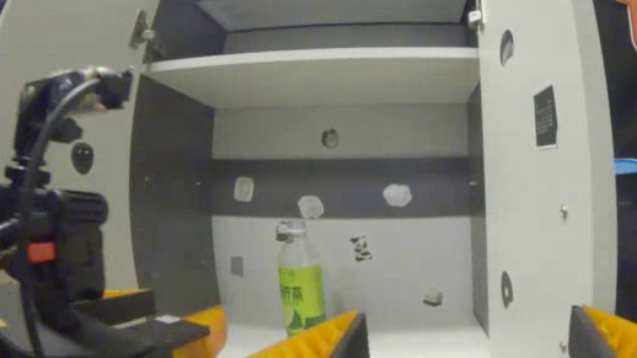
<question>How far does the camera sit from pixel (253,267)?</question>
<answer>30.4 in</answer>
<question>In this image, is pixel (369,7) over 45 in away from the camera? Write 1 for yes and 0 for no.</question>
<answer>0</answer>
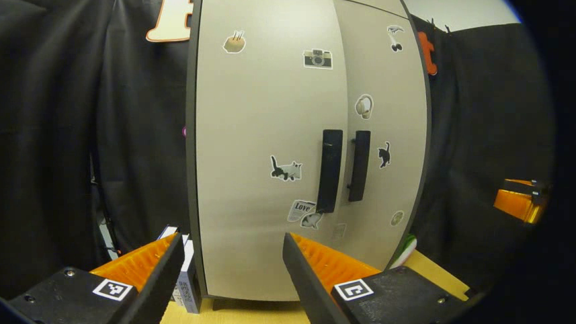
<question>How far does the camera sit from pixel (253,236)?</question>
<answer>14.0 in</answer>
<question>In this image, is pixel (162,226) over 19 in away from the camera? Write 1 for yes and 0 for no.</question>
<answer>1</answer>
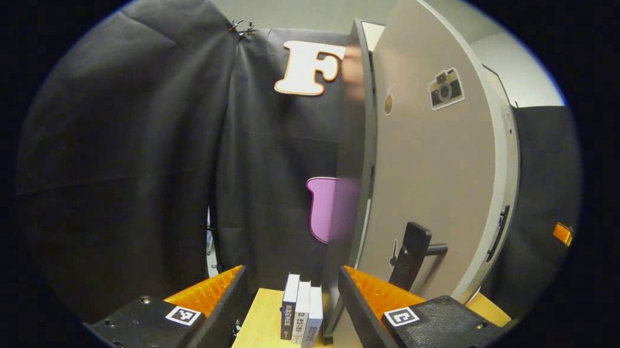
<question>How far does the camera sit from pixel (235,213)?</question>
<answer>23.9 in</answer>
<question>In this image, is pixel (210,290) over 6 in away from the camera? Write 1 for yes and 0 for no.</question>
<answer>0</answer>
